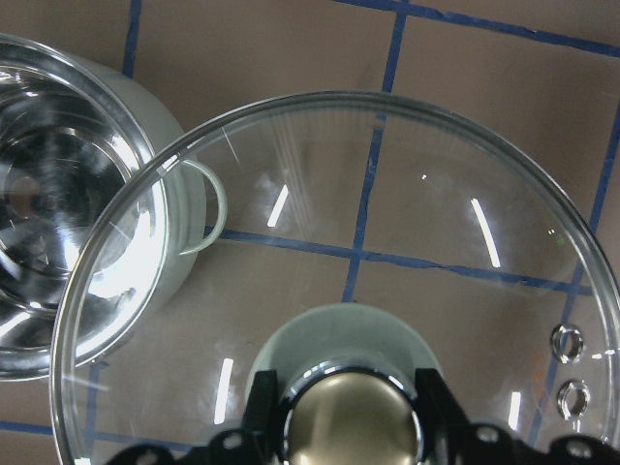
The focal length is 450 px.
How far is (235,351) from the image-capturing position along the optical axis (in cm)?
46.0

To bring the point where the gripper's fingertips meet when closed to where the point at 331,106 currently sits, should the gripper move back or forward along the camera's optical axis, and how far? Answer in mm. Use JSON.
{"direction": "forward", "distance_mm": 33}

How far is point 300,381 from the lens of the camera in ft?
0.450

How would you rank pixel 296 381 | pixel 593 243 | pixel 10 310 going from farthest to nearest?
pixel 10 310
pixel 593 243
pixel 296 381

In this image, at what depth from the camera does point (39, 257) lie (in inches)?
15.78

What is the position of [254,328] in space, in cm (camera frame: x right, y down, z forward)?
(-5.9, 9.9, 46.3)

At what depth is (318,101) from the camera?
0.630ft

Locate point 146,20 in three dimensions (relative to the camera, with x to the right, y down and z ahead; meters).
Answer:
(-0.152, -0.194, 0.412)

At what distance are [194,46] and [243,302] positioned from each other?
0.250 metres

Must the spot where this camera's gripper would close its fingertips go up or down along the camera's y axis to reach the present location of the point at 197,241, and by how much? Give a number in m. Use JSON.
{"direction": "up", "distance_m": 0.050}

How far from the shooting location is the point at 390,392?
133 millimetres

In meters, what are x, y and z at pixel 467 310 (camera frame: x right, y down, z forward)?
(0.157, 0.079, 0.457)

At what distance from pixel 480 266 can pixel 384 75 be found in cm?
20.5

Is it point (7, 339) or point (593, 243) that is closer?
point (593, 243)

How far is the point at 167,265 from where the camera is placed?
0.322 m

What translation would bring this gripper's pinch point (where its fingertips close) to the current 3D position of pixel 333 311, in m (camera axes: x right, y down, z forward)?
(-0.004, -0.029, 0.001)

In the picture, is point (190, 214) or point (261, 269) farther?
point (261, 269)

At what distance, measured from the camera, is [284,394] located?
0.138m

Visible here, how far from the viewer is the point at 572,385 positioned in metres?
0.212

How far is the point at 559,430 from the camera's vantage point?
0.411m

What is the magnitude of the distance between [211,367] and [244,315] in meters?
0.060

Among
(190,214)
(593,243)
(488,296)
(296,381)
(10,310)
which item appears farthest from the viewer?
(488,296)

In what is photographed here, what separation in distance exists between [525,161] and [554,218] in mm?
28

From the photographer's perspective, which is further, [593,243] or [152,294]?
[152,294]

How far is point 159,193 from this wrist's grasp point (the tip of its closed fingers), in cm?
20.5

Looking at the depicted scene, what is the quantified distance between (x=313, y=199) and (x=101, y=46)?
0.241m

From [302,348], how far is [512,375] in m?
0.365
